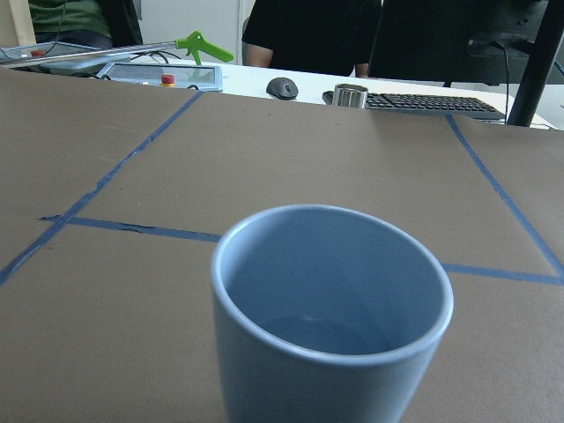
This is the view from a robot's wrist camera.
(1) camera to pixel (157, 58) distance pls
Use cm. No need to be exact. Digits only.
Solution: 118
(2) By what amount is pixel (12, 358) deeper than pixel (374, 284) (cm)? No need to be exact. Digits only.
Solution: 4
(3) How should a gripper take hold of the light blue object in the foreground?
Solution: It should grasp the object gently by its sides or rim and keep it upright while lifting.
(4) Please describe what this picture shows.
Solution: The picture shows a light blue cup on a brown surface marked with blue tape, with a computer mouse, a keyboard, a metallic cylinder, a green-handled grabbing tool and people partly visible in the background.
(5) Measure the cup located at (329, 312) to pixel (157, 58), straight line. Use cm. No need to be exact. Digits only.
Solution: 117
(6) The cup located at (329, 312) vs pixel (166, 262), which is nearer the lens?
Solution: cup located at (329, 312)
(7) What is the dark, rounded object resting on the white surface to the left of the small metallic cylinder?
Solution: A computer mouse.
